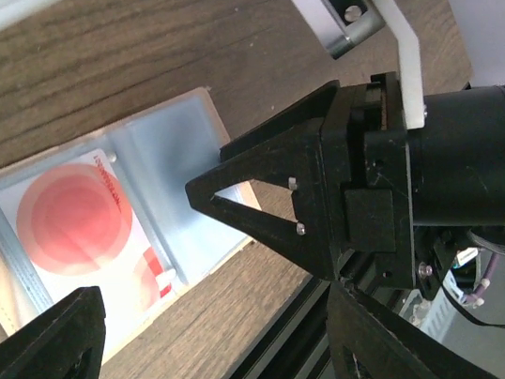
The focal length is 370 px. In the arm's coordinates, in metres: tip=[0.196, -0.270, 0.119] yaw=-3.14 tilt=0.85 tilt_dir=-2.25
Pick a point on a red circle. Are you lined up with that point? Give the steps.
Red circle: at (73, 216)
Going straight down, the gripper lands at: (92, 278)
Offset right in the image ≈ -0.011 m
Offset up in the image ≈ 0.030 m
Image right, in the arm's axes = (cos(yaw), sin(yaw)) = (cos(-3.14), sin(-3.14)) = (-1.000, -0.002)
Image up, in the arm's axes = (-sin(yaw), cos(yaw)) = (0.002, -1.000)
Move = offset right × image right + offset up × image up = -0.011 × (-1.000, -0.002) + 0.030 × (0.002, -1.000) = (0.011, -0.030) m
Goal = tip + move = (0.196, -0.270) + (0.011, -0.030) = (0.207, -0.300) m
Distance to move = √(0.011² + (-0.030)²) = 0.032 m
Lined up (within 0.02 m)? 0.032 ≥ 0.02, so no
